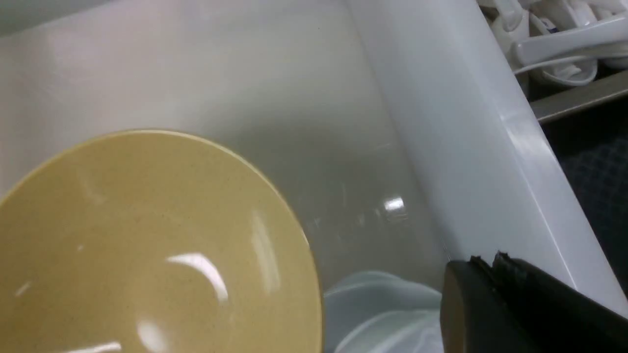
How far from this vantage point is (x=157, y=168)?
11.16 inches

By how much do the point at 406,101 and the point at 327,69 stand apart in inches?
3.82

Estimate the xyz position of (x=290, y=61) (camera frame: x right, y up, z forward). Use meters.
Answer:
(-0.023, 0.110, 0.403)

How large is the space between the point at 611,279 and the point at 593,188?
0.18m

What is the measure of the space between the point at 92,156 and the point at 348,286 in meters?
0.18

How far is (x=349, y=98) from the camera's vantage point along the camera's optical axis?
1.268 ft

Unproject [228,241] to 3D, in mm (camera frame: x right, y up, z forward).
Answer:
(-57, -39, 291)

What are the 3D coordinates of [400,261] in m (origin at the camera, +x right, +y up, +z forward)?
(0.066, -0.062, 0.344)

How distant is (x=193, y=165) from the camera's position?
0.921 feet

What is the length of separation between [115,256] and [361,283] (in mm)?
176

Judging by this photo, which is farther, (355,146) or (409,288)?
(355,146)

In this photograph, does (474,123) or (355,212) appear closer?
(474,123)

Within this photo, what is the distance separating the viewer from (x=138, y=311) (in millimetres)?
322

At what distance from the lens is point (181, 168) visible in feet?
0.93

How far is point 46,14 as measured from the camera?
1.419ft

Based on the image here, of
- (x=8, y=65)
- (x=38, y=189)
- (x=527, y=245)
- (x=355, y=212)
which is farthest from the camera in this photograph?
(x=8, y=65)

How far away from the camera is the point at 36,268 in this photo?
298mm

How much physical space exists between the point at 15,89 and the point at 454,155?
40.1cm

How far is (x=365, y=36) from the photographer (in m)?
0.38

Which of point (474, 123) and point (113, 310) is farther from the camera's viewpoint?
point (113, 310)

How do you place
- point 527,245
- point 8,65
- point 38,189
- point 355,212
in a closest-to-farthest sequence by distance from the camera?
point 527,245 < point 38,189 < point 355,212 < point 8,65

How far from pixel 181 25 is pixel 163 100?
0.08 m

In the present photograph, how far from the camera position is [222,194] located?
0.28m
